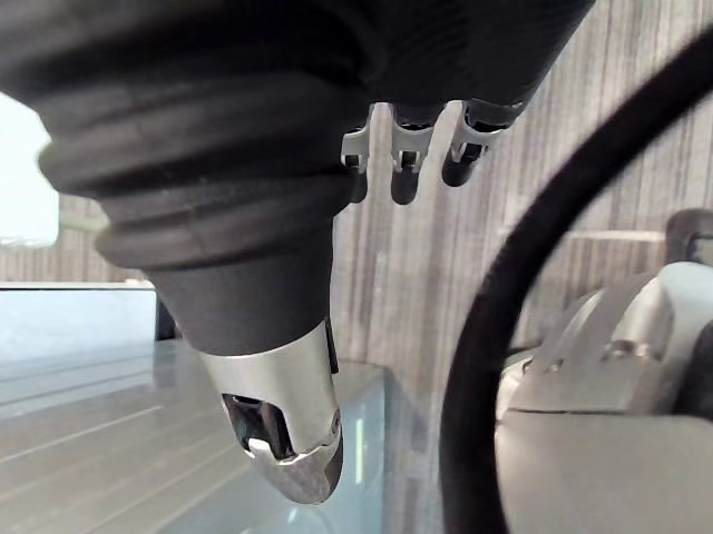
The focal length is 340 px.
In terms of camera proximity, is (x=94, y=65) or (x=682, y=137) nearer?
(x=94, y=65)

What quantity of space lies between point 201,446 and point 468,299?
43.2 centimetres

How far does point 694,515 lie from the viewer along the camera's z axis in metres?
0.154

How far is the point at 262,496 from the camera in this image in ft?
0.853

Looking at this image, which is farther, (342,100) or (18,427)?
(18,427)

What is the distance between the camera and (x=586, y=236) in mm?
493

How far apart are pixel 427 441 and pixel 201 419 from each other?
0.400 m

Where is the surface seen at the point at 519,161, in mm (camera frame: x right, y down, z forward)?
(267, -181, 525)

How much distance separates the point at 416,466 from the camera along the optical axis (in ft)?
1.918

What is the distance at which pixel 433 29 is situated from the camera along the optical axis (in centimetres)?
6.2

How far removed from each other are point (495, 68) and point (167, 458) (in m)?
0.305

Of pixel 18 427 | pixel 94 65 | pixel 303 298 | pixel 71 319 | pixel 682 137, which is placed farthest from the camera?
pixel 71 319

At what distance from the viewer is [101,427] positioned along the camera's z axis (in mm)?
300

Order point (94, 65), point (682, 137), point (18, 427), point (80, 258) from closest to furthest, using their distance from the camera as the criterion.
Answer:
point (94, 65), point (18, 427), point (682, 137), point (80, 258)

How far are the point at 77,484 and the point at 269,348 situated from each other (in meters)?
0.255

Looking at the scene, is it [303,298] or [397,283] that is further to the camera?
[397,283]

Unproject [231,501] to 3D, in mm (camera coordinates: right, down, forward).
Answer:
(-78, 150, 229)

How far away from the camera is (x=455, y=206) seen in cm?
56.0

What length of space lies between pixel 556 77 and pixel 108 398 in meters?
0.732

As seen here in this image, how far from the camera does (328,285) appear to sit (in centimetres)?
6.9

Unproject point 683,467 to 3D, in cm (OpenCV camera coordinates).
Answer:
(18.1, 10.2, 17.8)

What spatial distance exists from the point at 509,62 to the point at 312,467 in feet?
0.328

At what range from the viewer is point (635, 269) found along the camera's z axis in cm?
47.4
